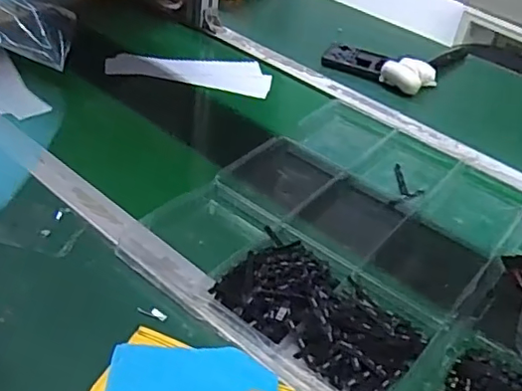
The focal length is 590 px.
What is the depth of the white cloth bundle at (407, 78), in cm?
95.1
